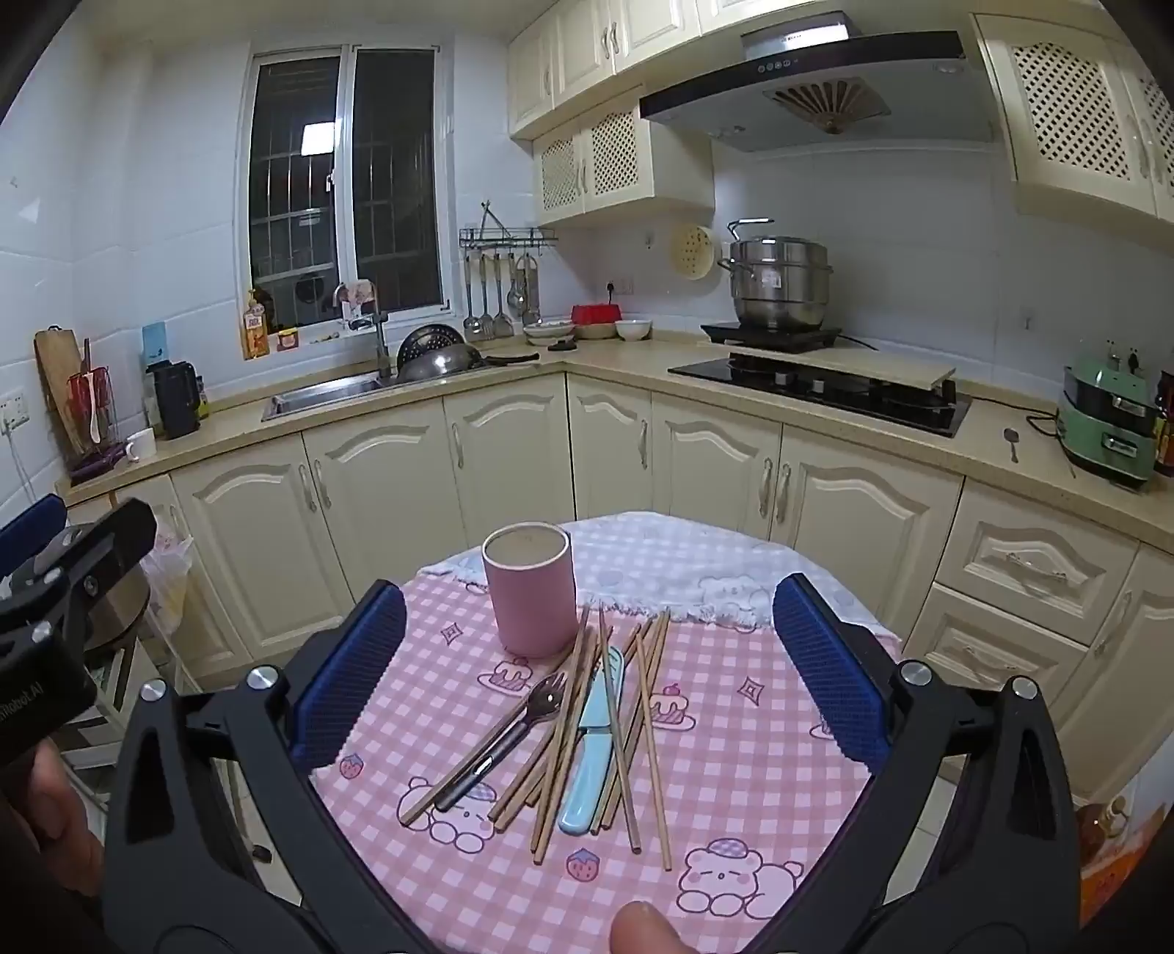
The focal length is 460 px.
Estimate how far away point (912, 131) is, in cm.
77.4
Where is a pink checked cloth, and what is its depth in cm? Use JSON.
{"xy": [760, 787], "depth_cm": 24.9}
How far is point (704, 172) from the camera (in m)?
1.384
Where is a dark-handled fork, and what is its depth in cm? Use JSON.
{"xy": [544, 700], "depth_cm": 34.9}
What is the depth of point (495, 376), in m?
1.361
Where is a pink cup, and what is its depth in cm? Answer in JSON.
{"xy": [527, 634], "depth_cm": 39.6}
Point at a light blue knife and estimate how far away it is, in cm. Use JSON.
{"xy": [585, 793], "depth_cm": 25.9}
